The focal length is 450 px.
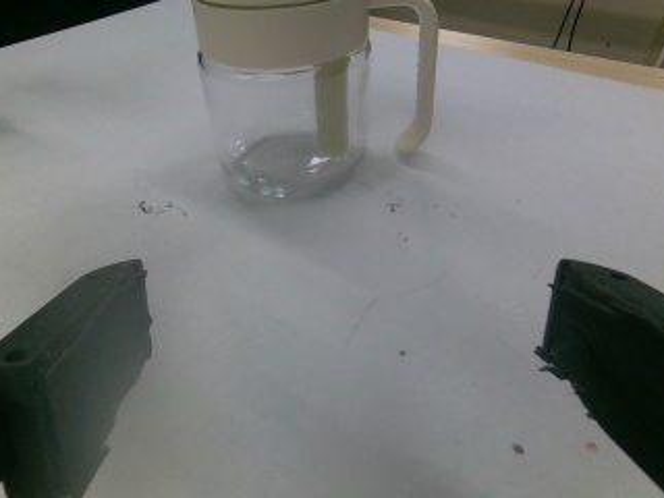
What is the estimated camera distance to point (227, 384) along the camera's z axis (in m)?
0.16

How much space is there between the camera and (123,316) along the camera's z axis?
7.6cm

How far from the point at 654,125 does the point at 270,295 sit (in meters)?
0.26

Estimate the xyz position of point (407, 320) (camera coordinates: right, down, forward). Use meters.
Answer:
(0.029, 0.028, 0.178)

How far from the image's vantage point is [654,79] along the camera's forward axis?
384mm

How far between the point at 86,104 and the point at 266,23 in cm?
22.7

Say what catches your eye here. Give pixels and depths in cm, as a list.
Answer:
- cream tube (333,111): 21.1 cm
- cream handle (424,79): 23.0 cm

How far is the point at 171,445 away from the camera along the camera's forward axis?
0.465ft

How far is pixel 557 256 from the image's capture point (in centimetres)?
20.2

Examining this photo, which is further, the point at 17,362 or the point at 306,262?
the point at 306,262

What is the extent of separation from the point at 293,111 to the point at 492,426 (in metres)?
0.15

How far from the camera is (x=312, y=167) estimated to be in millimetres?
228

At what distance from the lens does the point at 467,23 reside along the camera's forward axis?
1.40 metres

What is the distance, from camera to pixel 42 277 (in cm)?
19.8

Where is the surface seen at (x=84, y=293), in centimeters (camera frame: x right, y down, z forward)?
(-4.2, 0.7, 7.3)

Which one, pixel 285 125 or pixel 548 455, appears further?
pixel 285 125

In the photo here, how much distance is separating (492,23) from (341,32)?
1394mm
